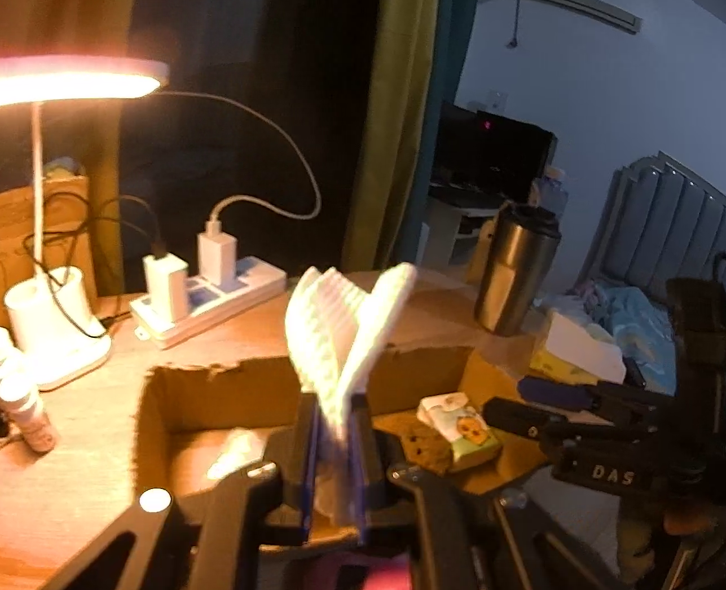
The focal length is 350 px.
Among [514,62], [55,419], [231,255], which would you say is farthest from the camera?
[514,62]

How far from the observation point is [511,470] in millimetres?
230

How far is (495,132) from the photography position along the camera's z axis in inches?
62.70

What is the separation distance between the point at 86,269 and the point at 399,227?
36.39 inches

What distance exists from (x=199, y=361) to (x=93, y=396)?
0.112 metres

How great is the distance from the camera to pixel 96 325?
0.928 feet

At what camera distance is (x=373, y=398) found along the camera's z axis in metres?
0.272

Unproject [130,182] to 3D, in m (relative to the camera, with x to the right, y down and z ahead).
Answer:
(-0.398, -0.206, 0.479)

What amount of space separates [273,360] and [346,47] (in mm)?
955

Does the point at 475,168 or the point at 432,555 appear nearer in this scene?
the point at 432,555

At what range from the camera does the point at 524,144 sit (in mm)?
1514

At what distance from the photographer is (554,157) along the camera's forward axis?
5.450 feet

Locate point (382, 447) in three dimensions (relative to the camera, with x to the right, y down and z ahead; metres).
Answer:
(0.006, 0.041, 0.087)

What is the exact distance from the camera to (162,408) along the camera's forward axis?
0.653 ft

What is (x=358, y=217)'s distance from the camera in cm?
94.1

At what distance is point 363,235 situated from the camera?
0.973 meters

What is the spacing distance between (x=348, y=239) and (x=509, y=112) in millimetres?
1457

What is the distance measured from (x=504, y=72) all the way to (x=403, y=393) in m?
2.090

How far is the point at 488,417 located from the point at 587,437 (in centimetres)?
6.5

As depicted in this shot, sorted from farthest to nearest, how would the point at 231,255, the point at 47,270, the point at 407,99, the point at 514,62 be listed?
the point at 514,62 → the point at 407,99 → the point at 231,255 → the point at 47,270

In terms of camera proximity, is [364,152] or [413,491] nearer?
[413,491]

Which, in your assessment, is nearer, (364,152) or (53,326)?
(53,326)

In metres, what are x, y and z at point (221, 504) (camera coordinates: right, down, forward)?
(-0.029, 0.044, 0.058)
